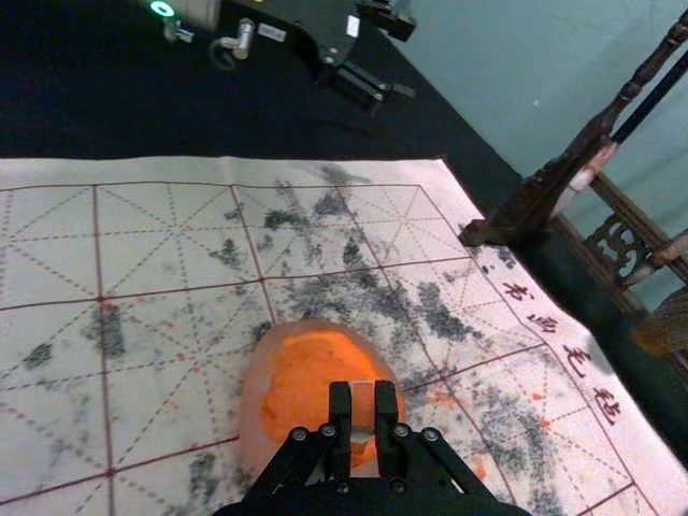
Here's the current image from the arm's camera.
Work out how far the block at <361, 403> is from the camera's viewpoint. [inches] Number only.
5.9

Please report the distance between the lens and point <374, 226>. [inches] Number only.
14.6

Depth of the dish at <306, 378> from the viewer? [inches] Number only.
9.3

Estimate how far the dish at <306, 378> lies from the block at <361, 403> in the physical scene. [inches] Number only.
3.6

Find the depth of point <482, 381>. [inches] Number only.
11.2

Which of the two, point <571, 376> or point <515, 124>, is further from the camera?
point <515, 124>

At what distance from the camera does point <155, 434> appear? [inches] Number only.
8.2

